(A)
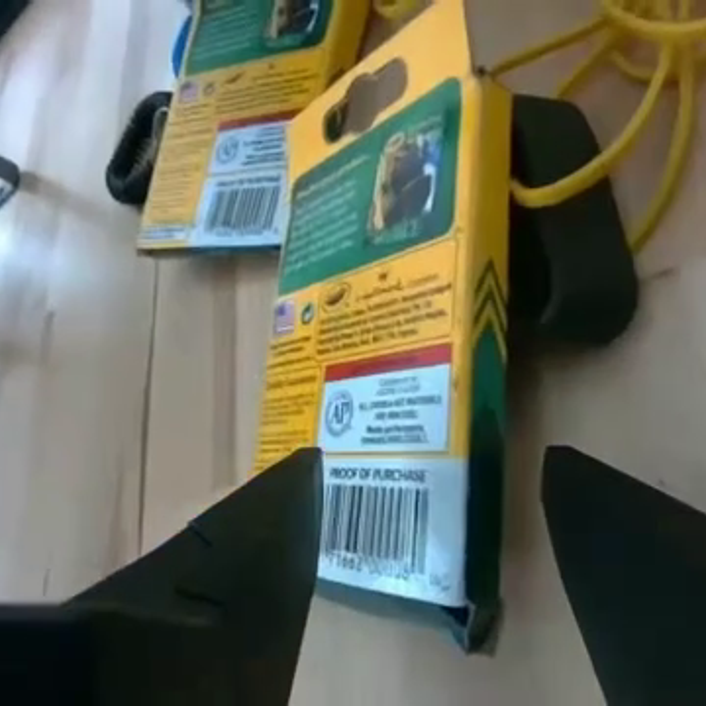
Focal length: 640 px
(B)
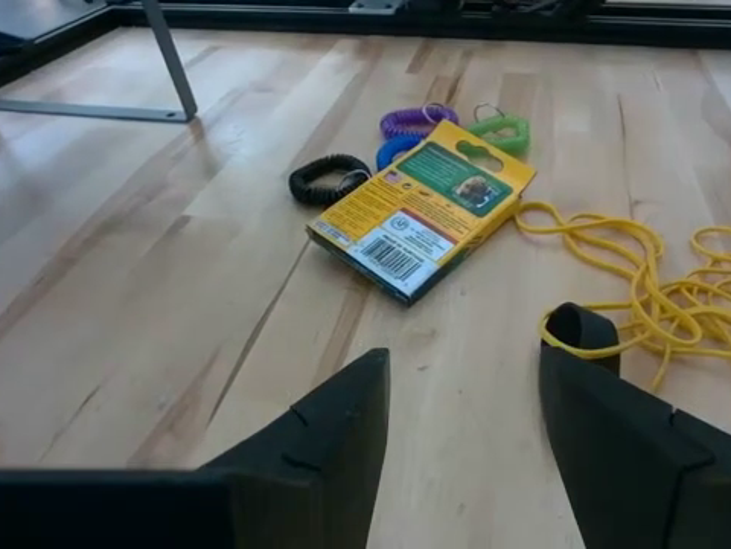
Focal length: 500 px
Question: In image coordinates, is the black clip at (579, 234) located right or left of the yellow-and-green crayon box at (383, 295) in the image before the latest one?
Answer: right

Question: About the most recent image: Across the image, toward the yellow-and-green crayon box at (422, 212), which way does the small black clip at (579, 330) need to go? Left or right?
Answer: left

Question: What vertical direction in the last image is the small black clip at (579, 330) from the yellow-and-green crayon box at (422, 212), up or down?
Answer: down

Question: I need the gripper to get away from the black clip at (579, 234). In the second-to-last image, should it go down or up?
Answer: down

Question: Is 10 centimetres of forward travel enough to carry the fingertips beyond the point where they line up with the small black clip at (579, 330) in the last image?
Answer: Yes

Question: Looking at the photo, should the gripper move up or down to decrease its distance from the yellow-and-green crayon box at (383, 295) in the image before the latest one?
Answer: up

